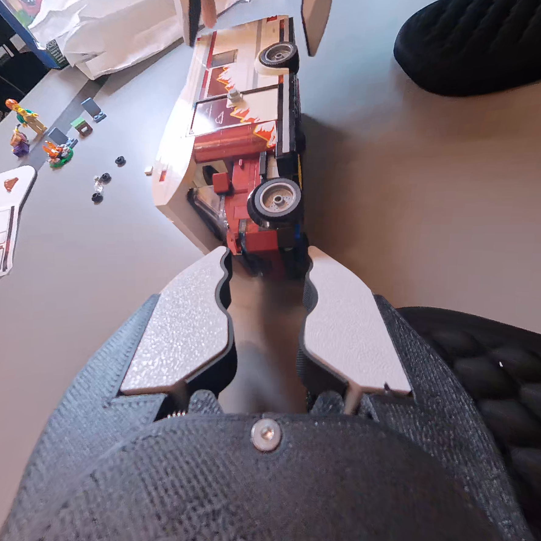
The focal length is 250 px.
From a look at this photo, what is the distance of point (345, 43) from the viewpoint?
0.27m

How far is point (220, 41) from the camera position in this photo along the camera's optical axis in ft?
0.57

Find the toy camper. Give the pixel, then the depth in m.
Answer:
(238, 100), 0.145 m

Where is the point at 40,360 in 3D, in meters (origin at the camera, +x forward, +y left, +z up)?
(0.181, 0.171, -0.067)

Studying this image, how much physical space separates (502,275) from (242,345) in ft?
0.50

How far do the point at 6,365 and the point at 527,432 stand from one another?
313mm

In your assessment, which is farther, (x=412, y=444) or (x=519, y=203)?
(x=519, y=203)

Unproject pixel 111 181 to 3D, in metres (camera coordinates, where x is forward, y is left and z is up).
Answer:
(0.258, 0.170, 0.094)

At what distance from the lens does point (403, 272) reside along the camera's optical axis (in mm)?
149

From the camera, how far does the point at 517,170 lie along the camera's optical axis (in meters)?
0.16

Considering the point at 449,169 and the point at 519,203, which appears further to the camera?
the point at 449,169

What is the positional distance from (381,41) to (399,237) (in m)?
0.24

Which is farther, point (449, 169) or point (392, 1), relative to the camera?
point (392, 1)

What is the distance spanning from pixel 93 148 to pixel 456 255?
1.269 ft

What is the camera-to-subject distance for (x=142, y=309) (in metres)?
0.09

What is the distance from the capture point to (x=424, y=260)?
0.488 feet

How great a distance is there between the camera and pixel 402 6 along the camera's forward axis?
27.0 cm

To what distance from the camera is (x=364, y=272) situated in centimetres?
15.4
